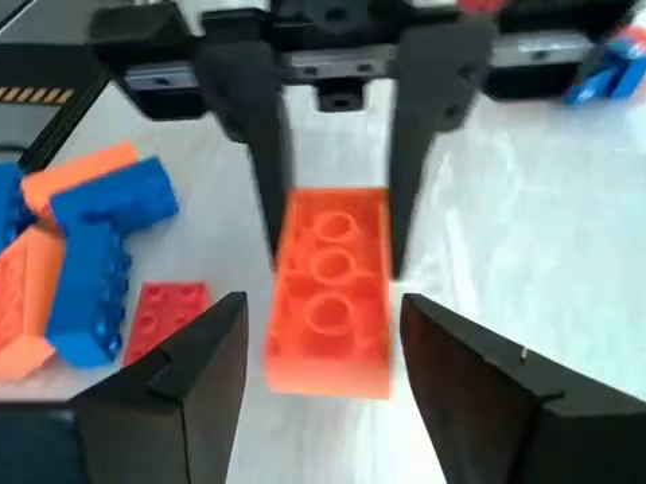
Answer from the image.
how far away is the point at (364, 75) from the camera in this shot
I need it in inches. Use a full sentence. The point at (364, 75) lies at roughly 6.6 inches from the camera.
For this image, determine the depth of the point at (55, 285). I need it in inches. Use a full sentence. The z-distance from the camera to the point at (55, 285) is 7.9 inches.
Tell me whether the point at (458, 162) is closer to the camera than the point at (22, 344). no
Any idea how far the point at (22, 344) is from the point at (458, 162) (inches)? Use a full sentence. The 3D distance between the point at (22, 344) and the point at (458, 162) comes to 10.5 inches.
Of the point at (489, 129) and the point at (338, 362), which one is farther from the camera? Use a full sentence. Between the point at (338, 362) and the point at (489, 129), the greater distance from the camera belongs to the point at (489, 129).
